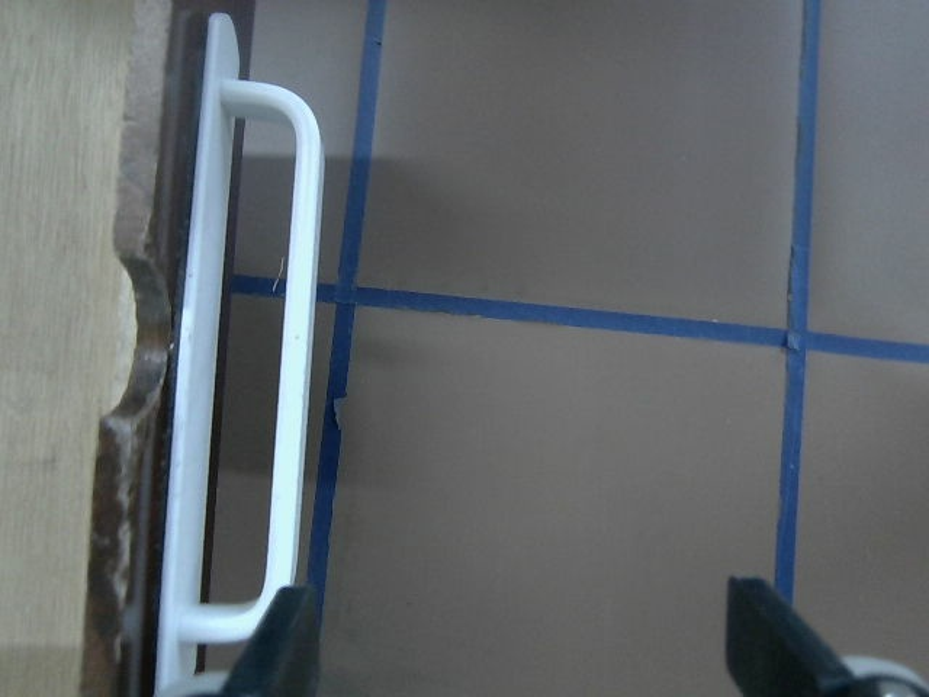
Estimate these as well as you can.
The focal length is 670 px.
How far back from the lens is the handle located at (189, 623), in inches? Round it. Approx. 8 inches
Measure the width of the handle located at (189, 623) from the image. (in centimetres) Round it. Approx. 4 centimetres
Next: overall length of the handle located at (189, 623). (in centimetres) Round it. Approx. 17 centimetres
